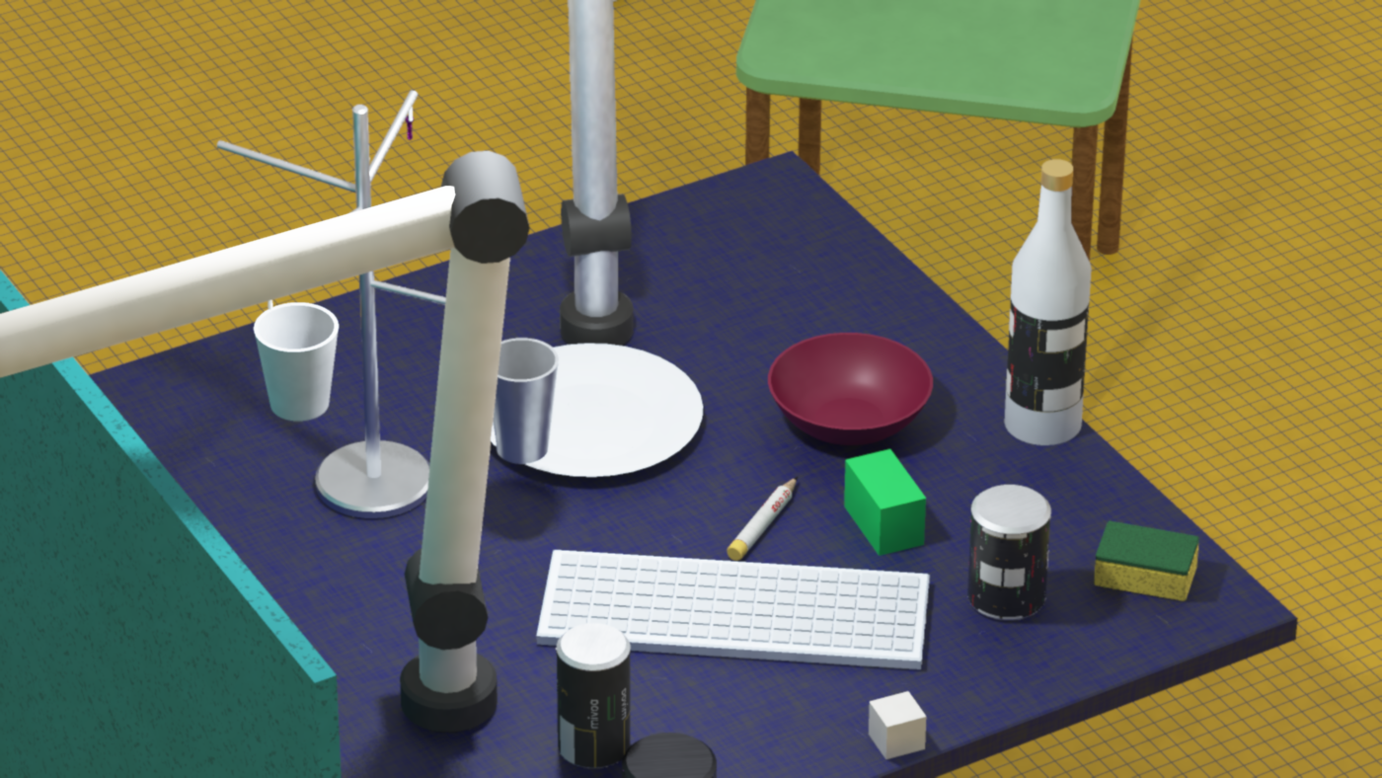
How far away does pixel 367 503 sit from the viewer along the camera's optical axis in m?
4.933

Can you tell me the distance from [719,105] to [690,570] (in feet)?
6.241

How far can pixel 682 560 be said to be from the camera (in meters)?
4.864

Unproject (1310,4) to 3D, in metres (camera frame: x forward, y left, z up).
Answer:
(6.879, -0.830, 0.515)

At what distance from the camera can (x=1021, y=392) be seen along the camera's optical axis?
5.012 meters

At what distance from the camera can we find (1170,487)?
236.59 inches

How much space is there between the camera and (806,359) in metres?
5.094

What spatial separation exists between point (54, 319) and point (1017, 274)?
1.032m

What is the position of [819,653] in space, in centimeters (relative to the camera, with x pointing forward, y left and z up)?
(475.4, -11.9, -24.5)

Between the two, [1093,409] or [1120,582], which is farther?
[1093,409]

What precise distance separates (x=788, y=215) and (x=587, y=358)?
34.5 cm

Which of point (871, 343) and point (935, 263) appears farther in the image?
point (935, 263)

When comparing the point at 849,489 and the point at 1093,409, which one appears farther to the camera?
the point at 1093,409

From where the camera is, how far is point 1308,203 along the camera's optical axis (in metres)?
6.492

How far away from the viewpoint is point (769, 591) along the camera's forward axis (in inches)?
189.78

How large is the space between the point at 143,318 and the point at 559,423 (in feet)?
2.516

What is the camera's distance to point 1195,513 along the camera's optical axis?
5968 mm
